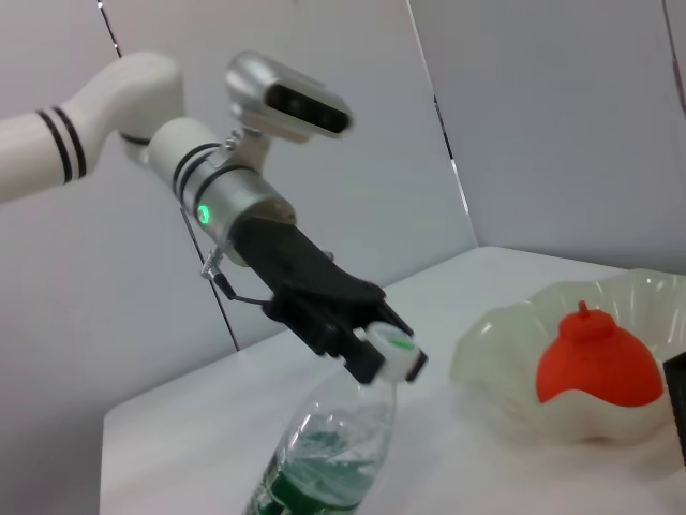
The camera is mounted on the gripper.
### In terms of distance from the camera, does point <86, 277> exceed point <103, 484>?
Yes.

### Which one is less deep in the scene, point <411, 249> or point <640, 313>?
Point <640, 313>.

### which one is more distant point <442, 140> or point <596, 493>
Point <442, 140>.

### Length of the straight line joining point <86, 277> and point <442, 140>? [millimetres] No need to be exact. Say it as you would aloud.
Five hundred thirty millimetres.

